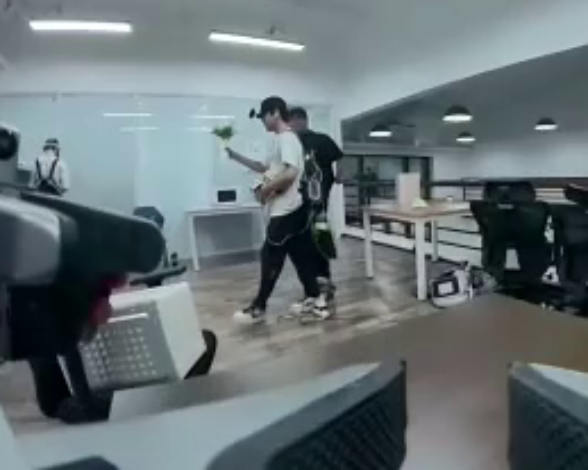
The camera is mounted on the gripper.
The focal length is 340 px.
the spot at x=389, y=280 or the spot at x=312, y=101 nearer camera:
the spot at x=389, y=280
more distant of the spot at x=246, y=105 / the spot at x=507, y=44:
the spot at x=246, y=105
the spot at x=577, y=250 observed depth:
4.6 feet
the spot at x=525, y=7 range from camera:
7.2 feet
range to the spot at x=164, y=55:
16.6 feet
